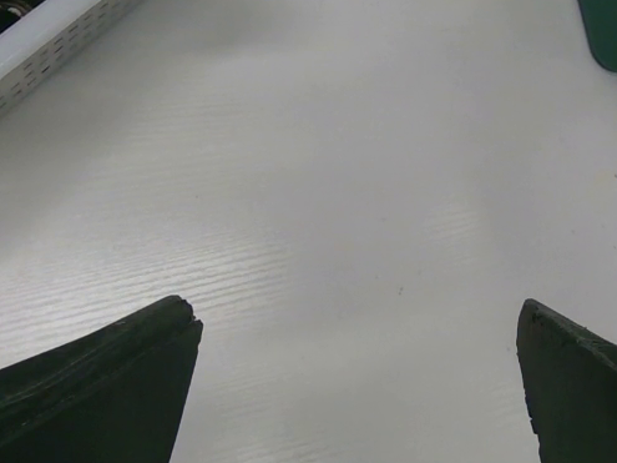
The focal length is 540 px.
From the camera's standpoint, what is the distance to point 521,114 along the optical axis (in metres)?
0.41

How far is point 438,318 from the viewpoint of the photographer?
365 millimetres

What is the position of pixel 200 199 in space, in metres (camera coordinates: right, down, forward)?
(-0.067, -0.020, 0.352)

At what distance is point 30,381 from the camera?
0.303ft

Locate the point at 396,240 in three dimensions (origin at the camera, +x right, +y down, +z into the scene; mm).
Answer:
(62, 6, 372)

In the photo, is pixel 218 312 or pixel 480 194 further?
pixel 480 194

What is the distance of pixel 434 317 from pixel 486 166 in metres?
0.12

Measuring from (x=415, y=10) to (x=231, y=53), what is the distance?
0.485ft

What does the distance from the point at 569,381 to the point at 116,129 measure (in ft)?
1.04

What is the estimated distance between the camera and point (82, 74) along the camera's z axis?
0.35m

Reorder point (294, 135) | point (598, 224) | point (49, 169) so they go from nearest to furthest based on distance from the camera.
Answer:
point (49, 169) → point (294, 135) → point (598, 224)

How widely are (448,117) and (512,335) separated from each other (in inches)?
6.59

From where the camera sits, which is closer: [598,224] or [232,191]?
[232,191]

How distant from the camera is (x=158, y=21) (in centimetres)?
37.1

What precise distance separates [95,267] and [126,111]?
99mm

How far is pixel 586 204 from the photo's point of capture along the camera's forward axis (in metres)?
0.41

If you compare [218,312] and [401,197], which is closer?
[218,312]

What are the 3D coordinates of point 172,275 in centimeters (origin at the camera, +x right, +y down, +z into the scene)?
(-8.1, 2.7, 33.8)

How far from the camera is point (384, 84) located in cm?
39.5

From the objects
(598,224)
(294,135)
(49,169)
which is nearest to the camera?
(49,169)

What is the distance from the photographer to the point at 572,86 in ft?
1.41

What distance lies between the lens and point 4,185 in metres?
0.33
